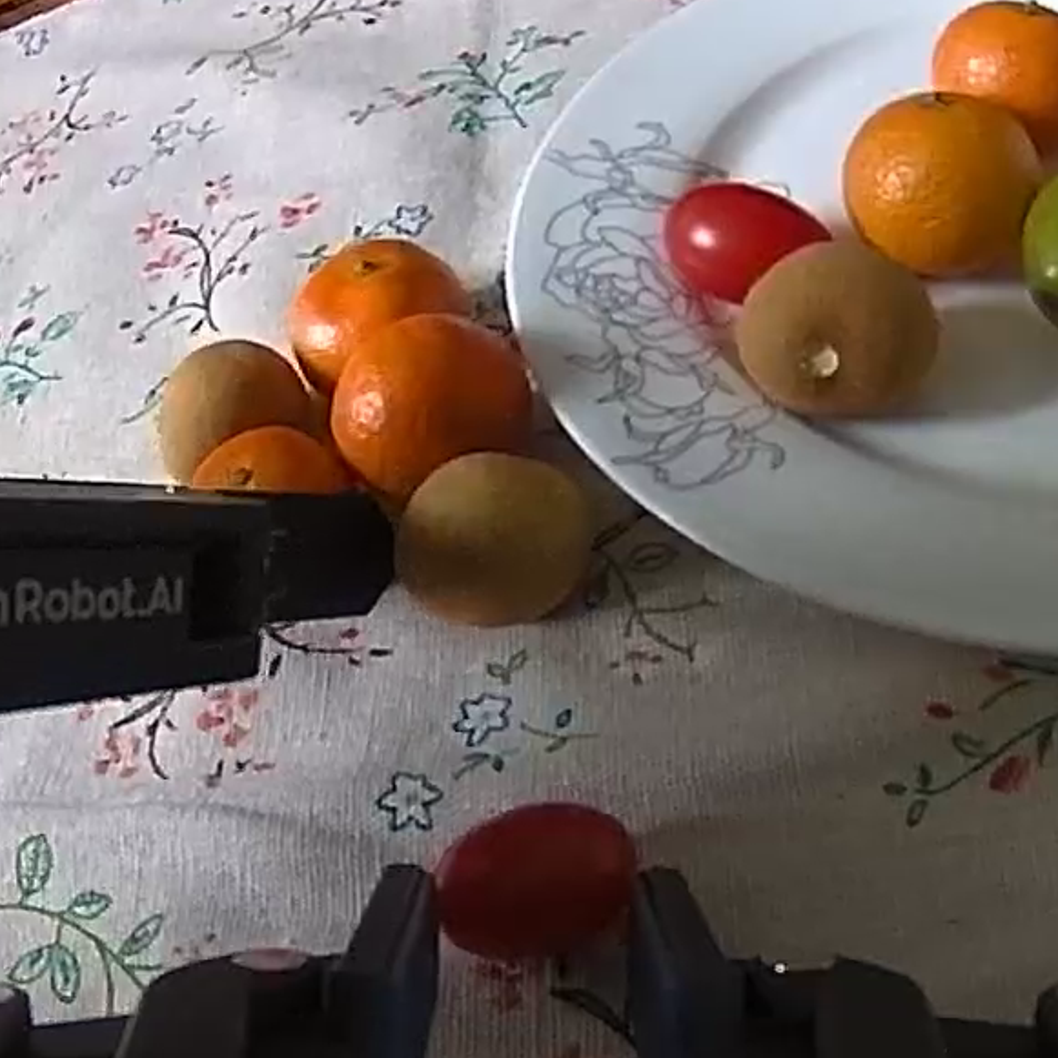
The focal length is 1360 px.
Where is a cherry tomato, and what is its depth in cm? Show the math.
Pixel: (729, 232)
Opposite edges: (678, 271), (783, 196)
Span in pixels = sqrt((783 - 678)^2 + (271 - 196)^2) = 129 px
Real span ≈ 2.2 cm
Depth = focal length * real span / span in pixels = 1360 * 2.2 / 129 = 23.2 cm
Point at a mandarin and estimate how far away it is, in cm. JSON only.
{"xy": [942, 175], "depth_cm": 20.9}
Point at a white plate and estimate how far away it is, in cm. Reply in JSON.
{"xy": [1022, 512], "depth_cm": 18.6}
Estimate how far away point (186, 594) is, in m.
0.126
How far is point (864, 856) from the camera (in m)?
0.171
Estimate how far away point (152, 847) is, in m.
0.201
